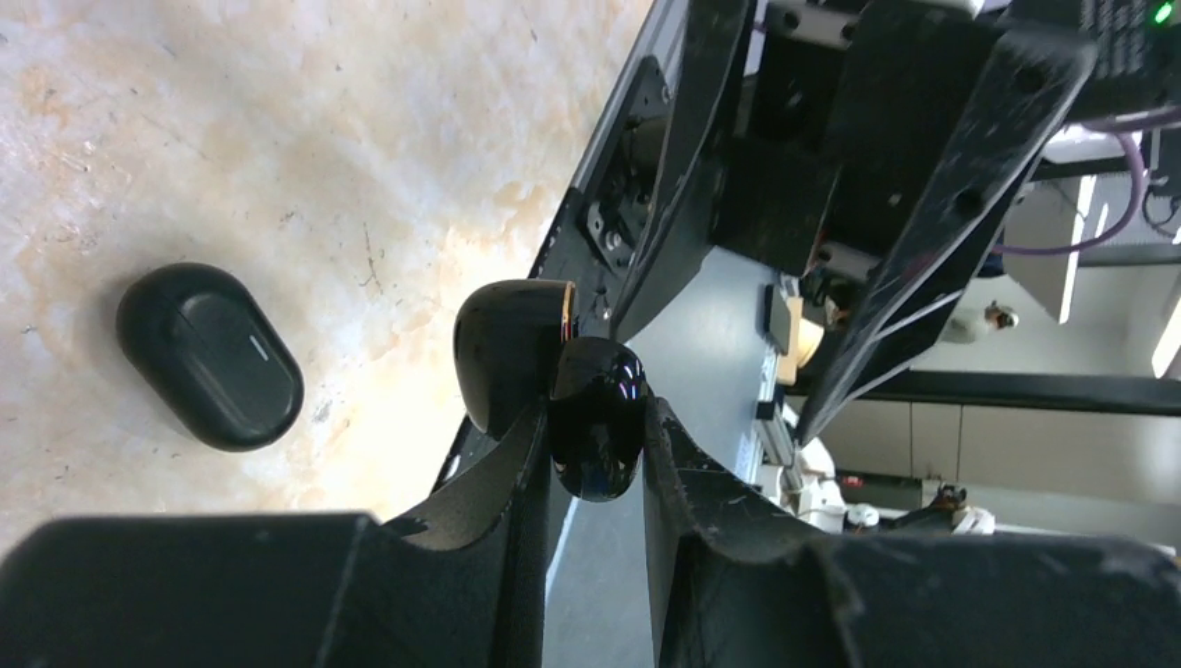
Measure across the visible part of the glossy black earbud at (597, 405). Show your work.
Physical span ~ 3.7 cm
Edges: (589, 500), (604, 339)
Apparent span = sqrt((604 - 589)**2 + (500 - 339)**2) = 162 px
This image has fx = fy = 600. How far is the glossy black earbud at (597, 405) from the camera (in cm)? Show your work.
Depth = focal length * physical span / apparent span = 600 * 3.7 / 162 = 13.7 cm
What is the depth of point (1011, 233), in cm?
104.7
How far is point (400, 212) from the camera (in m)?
0.281
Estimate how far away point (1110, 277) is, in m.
4.215
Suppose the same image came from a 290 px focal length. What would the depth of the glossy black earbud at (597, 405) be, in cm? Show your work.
Depth = focal length * physical span / apparent span = 290 * 3.7 / 162 = 6.6 cm
